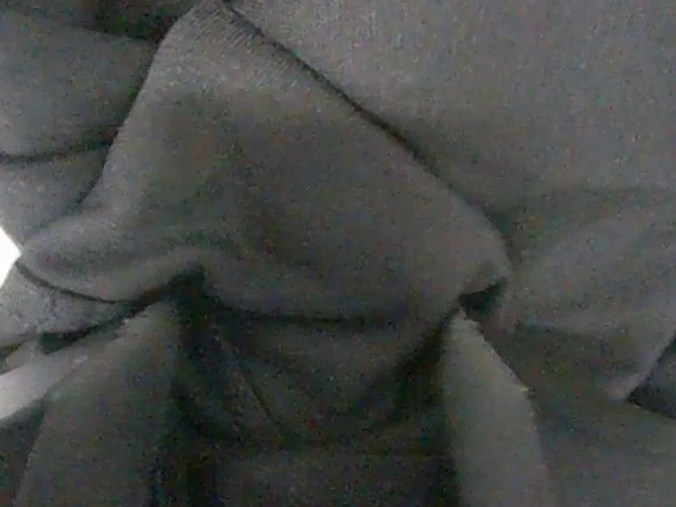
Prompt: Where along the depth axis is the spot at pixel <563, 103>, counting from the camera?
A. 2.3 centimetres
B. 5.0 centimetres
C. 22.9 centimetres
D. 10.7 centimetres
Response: D

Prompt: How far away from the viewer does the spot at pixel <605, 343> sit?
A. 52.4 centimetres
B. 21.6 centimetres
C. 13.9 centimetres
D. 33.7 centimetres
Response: C

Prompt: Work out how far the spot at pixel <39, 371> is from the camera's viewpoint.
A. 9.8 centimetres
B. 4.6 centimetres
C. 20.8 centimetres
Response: A

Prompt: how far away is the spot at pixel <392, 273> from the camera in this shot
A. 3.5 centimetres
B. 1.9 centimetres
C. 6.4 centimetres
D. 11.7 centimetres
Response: D

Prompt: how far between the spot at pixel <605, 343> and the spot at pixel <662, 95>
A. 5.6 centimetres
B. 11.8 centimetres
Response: A

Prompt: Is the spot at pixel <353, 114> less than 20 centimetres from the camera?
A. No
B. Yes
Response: B

